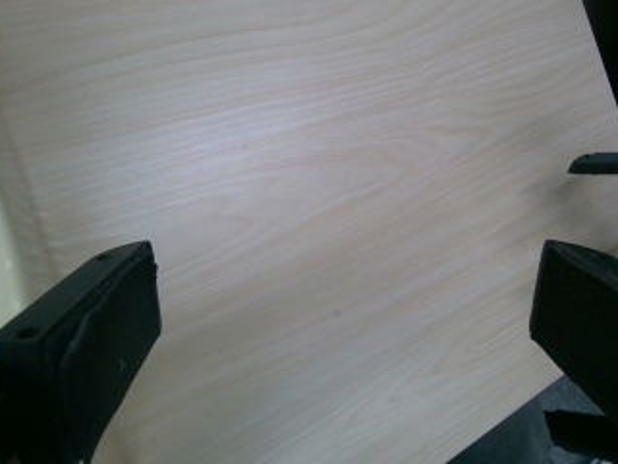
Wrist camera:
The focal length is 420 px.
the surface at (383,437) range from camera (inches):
13
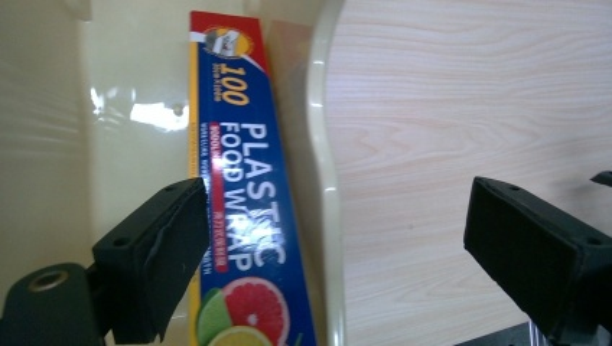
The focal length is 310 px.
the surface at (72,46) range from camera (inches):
9
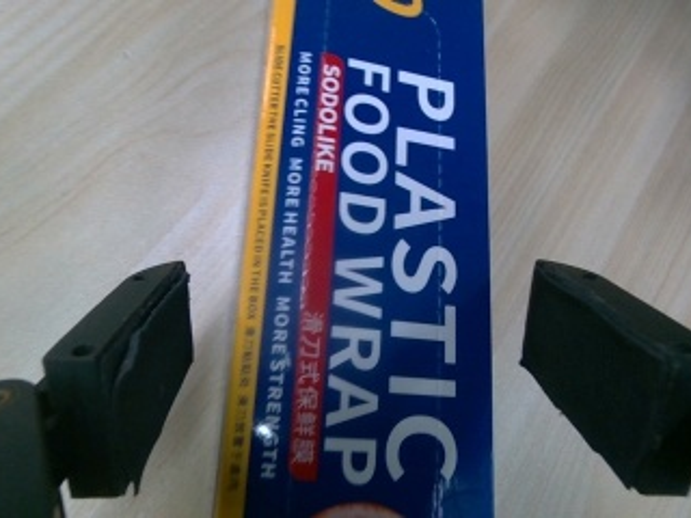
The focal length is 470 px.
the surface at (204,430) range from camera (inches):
5
